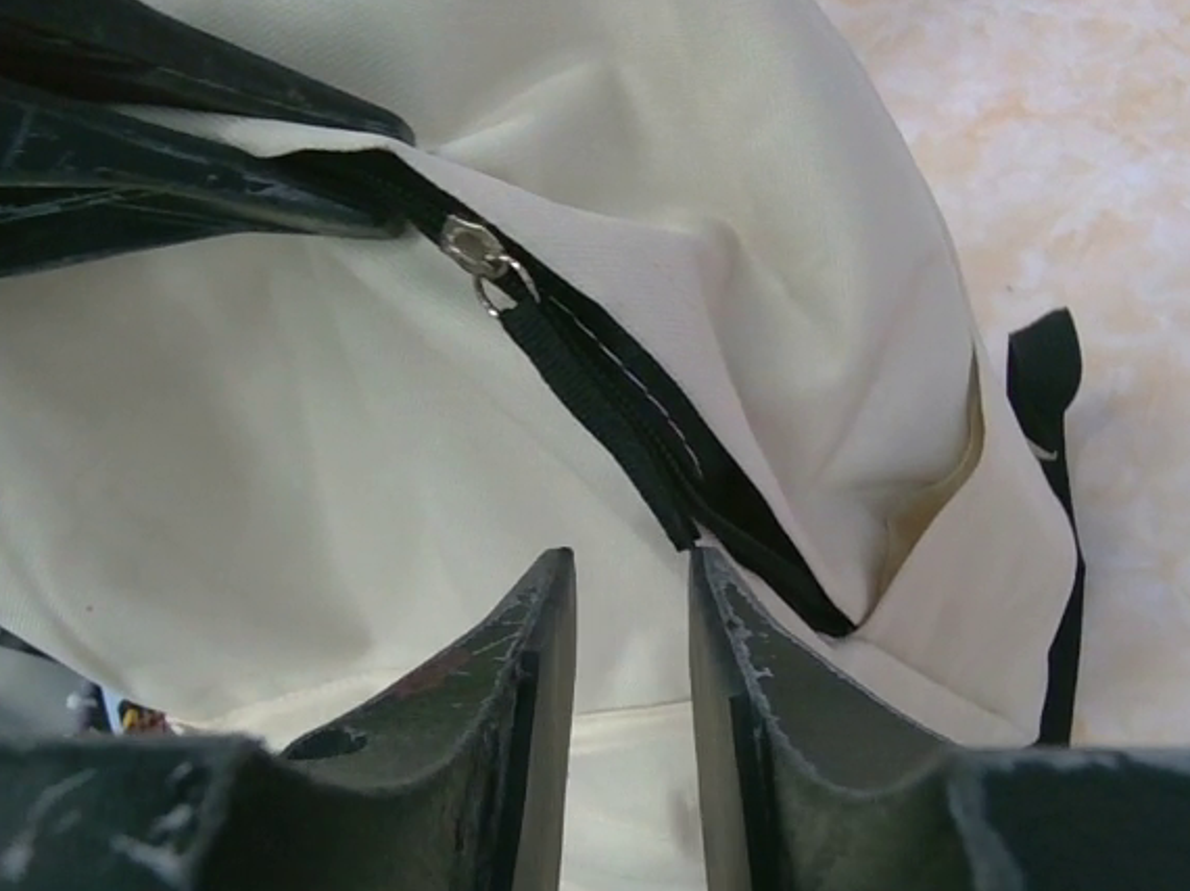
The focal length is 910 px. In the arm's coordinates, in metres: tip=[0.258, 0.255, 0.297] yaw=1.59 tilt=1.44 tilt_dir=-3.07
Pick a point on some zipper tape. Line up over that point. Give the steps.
Zipper tape: pixel (650, 435)
Where the gripper would land: (895, 831)
Gap right in the picture ≈ 0.004 m
Gap up in the picture ≈ 0.022 m
Picture right, in the arm's axes = (cos(yaw), sin(yaw)) = (cos(1.59), sin(1.59)) = (-0.019, 1.000)
Picture up, in the arm's axes = (-sin(yaw), cos(yaw)) = (-1.000, -0.019)
Move = gap right * picture right + gap up * picture up = 0.004 * (-0.019, 1.000) + 0.022 * (-1.000, -0.019) = (-0.022, 0.004) m
Target = tip + move = (0.258, 0.255) + (-0.022, 0.004) = (0.236, 0.259) m
Distance to move = sqrt((-0.022)^2 + 0.004^2) = 0.022 m
Lined up before moving (within 0.02 m)? 0.022 >= 0.02, so no
